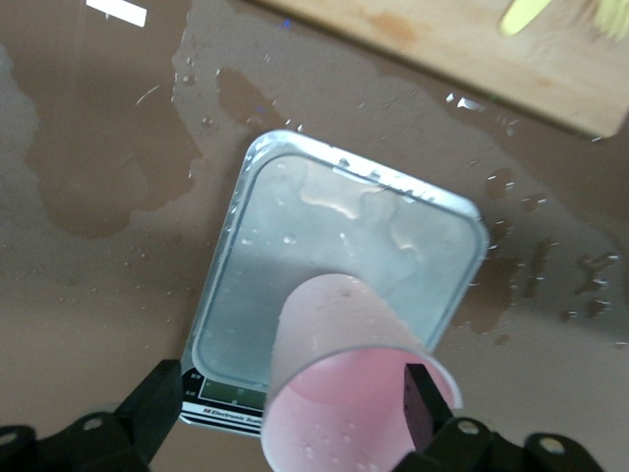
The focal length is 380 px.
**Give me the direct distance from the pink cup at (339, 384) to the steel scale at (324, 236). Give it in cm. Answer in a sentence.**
The distance of the pink cup at (339, 384) from the steel scale at (324, 236) is about 8 cm.

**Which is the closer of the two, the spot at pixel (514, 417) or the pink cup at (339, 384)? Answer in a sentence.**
In this photo, of the spot at pixel (514, 417) and the pink cup at (339, 384), the one closer to the camera is the pink cup at (339, 384).

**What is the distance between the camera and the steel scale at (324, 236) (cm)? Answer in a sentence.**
The steel scale at (324, 236) is at a depth of 20 cm.

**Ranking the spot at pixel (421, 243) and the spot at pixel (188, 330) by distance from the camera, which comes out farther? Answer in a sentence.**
Comparing the spot at pixel (421, 243) with the spot at pixel (188, 330), the object at greater depth is the spot at pixel (188, 330).

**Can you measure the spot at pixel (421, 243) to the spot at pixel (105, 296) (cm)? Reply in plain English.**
Straight-line distance, the spot at pixel (421, 243) to the spot at pixel (105, 296): 20 cm.

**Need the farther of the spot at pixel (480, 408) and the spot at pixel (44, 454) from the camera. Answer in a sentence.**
Measured from the camera, the farther of the spot at pixel (480, 408) and the spot at pixel (44, 454) is the spot at pixel (480, 408).

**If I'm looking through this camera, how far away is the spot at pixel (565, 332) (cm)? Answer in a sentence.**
The distance between the lens and the spot at pixel (565, 332) is 30 cm.

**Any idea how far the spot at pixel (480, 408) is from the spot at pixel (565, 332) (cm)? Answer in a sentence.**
The spot at pixel (480, 408) and the spot at pixel (565, 332) are 9 cm apart.

